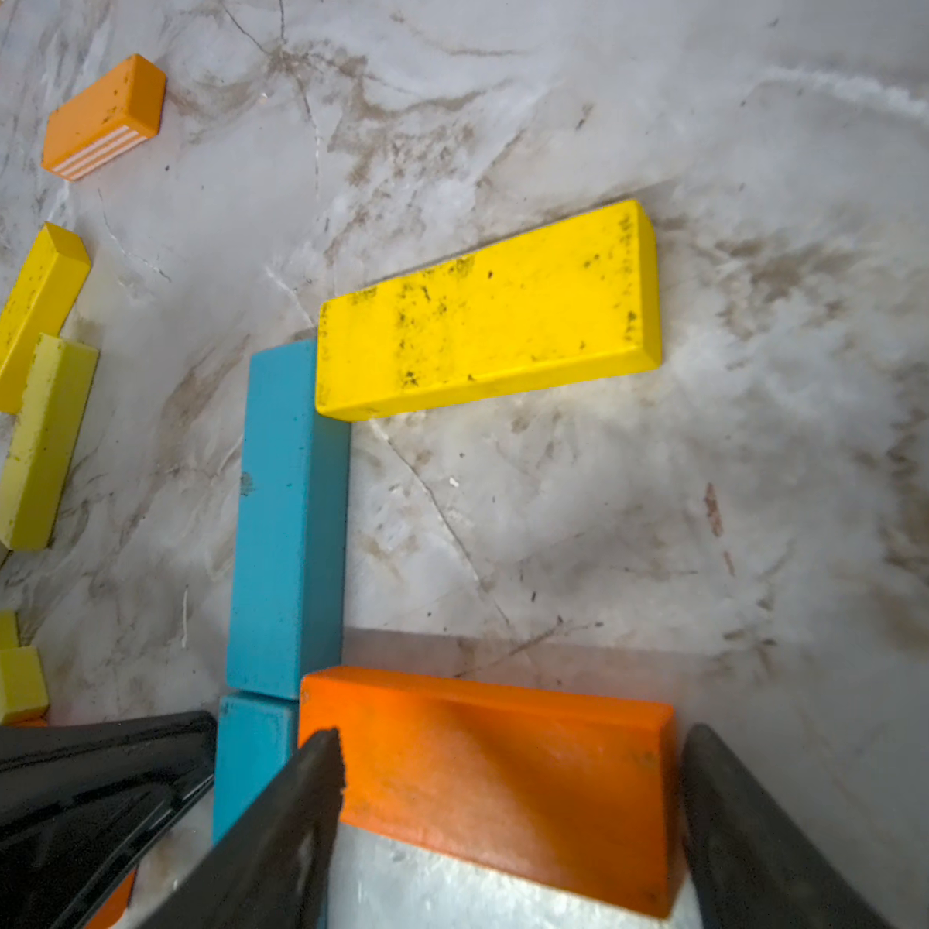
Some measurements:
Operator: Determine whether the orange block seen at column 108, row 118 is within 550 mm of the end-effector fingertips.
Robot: Yes.
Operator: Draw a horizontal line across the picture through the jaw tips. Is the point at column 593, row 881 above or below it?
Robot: Below.
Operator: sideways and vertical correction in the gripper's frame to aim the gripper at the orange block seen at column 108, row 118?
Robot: Left by 184 mm, up by 112 mm.
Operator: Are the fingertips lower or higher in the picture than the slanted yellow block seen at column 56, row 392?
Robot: Lower.
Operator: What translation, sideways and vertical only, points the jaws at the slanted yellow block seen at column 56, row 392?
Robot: Left by 203 mm, up by 11 mm.
